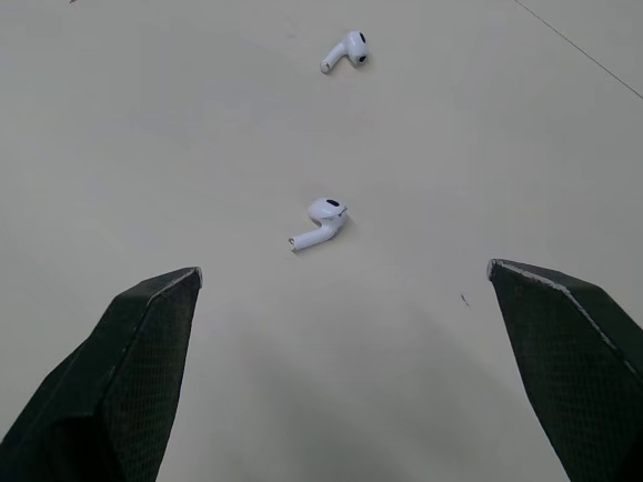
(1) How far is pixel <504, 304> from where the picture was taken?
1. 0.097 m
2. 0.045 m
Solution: 1
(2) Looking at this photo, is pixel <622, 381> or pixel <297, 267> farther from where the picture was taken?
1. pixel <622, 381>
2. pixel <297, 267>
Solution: 2
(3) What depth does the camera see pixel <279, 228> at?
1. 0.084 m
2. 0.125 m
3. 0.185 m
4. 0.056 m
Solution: 3
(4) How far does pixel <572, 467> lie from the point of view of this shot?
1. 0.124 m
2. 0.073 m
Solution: 2
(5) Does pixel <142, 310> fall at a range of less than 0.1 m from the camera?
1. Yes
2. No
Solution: 1
